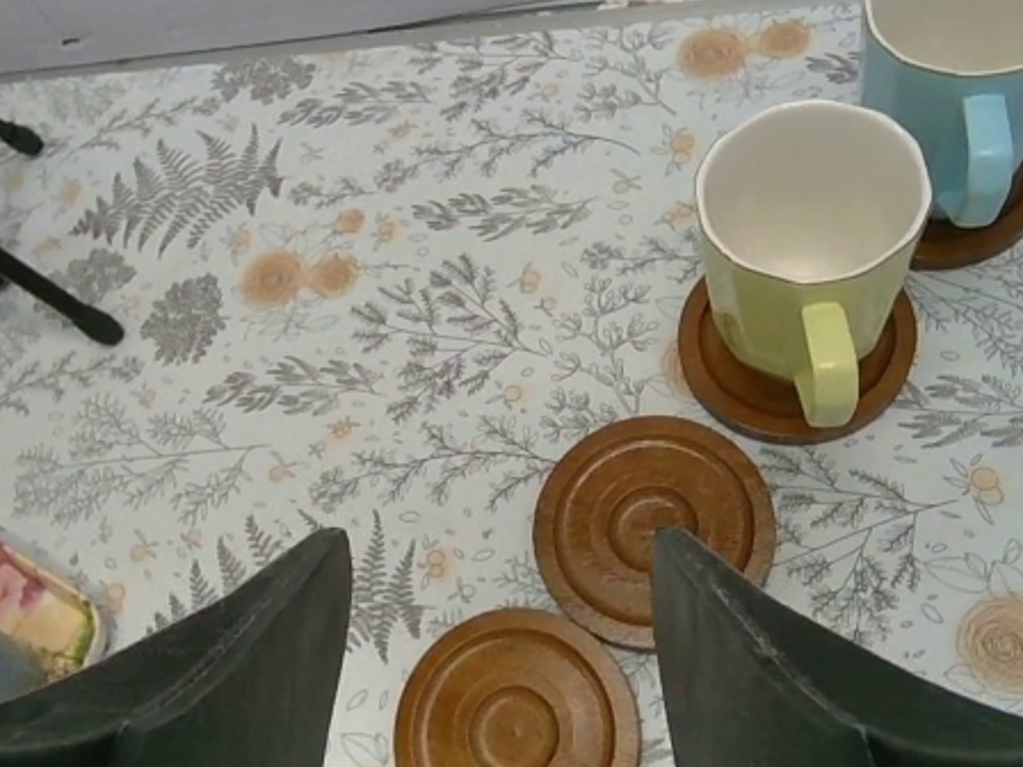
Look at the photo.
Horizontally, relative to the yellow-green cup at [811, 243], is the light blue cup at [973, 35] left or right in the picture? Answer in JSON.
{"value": "right"}
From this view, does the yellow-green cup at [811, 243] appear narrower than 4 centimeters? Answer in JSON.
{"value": false}
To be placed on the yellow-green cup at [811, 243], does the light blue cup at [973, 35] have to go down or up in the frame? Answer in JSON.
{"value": "down"}
